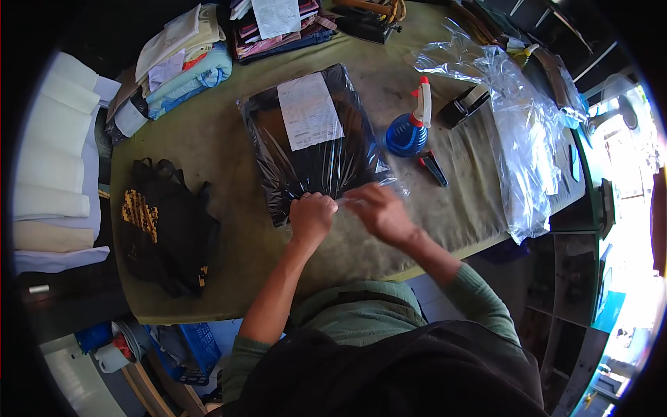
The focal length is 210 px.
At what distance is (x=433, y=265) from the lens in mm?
322

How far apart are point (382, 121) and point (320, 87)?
0.166 metres

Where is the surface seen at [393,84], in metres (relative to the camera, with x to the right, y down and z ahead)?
(0.139, -0.362, 0.470)

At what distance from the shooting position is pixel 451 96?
1.548 feet

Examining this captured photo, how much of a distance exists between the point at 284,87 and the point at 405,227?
399mm

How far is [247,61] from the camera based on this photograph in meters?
0.445

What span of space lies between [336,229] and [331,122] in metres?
0.225

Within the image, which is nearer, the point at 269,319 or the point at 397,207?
the point at 269,319

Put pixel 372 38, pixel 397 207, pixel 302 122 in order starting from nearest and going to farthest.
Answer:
pixel 397 207 < pixel 302 122 < pixel 372 38

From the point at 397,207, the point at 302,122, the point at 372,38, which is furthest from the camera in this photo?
the point at 372,38

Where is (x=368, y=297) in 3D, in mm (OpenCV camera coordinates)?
(51, 139, 376)

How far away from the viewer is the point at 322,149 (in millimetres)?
406

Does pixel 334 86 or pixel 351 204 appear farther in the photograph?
pixel 334 86

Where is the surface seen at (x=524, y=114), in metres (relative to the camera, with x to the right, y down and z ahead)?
(0.553, -0.323, 0.401)

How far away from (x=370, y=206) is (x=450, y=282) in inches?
7.24

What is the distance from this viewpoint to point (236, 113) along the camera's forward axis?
0.456 metres

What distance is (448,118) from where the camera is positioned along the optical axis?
450 millimetres

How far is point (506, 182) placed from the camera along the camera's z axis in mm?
460

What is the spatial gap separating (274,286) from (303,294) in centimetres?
19.1

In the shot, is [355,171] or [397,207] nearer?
[397,207]

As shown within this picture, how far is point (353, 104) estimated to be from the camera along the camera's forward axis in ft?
1.353

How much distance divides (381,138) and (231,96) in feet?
1.370

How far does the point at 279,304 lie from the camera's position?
0.294 meters
